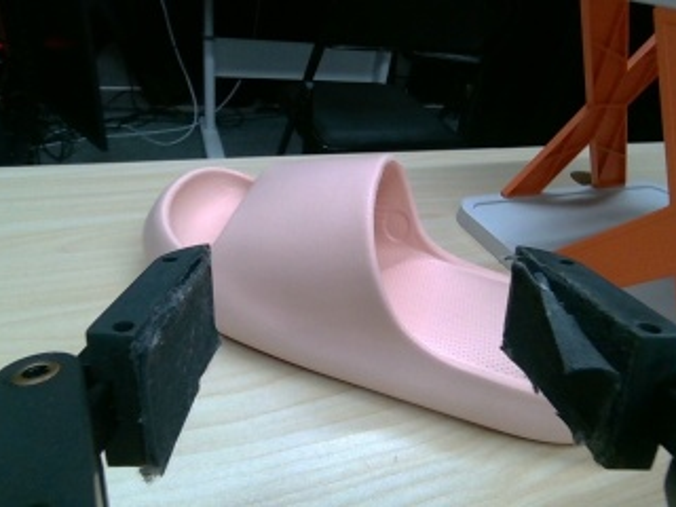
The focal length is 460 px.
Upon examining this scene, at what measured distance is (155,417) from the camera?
7.0 cm

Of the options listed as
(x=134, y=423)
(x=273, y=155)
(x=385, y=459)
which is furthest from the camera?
(x=273, y=155)

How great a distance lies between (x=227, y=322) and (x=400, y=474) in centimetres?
10.1

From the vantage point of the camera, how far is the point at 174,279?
0.273ft

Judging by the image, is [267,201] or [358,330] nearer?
[358,330]

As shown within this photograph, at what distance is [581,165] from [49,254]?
498 millimetres

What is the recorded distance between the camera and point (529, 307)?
0.094 meters

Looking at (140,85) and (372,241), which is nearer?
(372,241)

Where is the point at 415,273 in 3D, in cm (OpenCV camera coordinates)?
(4.3, 1.1, 25.7)

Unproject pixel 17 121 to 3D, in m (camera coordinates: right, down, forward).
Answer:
(-1.100, -0.454, 1.528)

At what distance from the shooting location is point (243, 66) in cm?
181.5

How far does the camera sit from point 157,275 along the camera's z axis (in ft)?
0.279

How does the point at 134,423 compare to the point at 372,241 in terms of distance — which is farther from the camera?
the point at 372,241

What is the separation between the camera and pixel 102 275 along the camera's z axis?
249 mm

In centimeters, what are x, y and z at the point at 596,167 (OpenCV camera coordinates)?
(22.3, -7.4, 40.1)

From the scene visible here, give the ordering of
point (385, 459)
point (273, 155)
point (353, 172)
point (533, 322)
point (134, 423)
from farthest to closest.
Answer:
1. point (273, 155)
2. point (353, 172)
3. point (385, 459)
4. point (533, 322)
5. point (134, 423)

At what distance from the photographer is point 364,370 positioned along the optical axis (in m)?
0.203

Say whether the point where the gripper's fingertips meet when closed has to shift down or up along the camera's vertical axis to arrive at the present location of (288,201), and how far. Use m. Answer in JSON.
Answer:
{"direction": "up", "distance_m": 0.031}

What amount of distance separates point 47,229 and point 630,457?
1.003 feet

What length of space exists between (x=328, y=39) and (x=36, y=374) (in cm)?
94.5

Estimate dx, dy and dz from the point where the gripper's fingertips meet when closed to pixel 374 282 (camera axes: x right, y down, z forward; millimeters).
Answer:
(9, 4, 72)

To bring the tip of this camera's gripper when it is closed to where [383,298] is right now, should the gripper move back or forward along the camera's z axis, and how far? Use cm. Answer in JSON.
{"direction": "forward", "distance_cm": 7.3}

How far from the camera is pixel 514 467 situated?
0.192 meters

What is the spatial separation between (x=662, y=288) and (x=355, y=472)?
24.8cm

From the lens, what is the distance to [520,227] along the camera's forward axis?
13.51 inches

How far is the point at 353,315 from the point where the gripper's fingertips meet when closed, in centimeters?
8.2

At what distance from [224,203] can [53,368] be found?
0.709ft
